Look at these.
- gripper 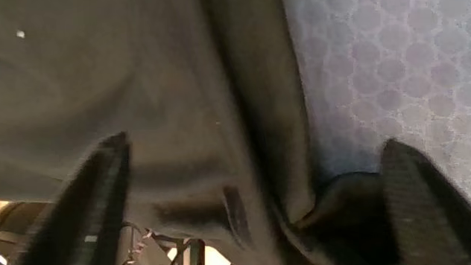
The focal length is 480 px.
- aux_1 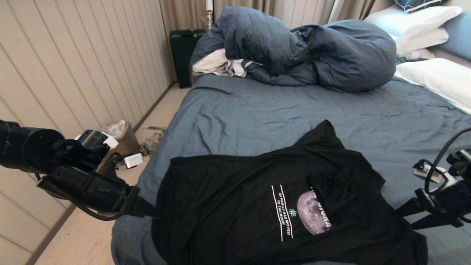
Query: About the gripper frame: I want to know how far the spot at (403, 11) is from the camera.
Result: 12.3 cm
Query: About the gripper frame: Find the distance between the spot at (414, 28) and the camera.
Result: 12.4 cm
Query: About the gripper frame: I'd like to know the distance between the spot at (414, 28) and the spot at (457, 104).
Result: 2.4 cm
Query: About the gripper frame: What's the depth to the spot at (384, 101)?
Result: 14.0 cm
